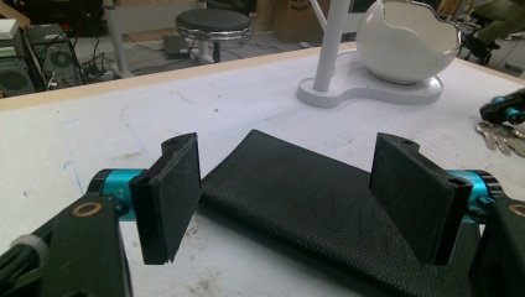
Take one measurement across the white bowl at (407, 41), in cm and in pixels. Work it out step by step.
True size: about 13.6 cm
Edges: (356, 40), (458, 45)
Size in pixels = sqrt((458 - 356)^2 + (45 - 40)^2) = 102 px
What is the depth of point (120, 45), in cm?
153.1
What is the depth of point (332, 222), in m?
0.175
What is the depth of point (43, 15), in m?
2.039
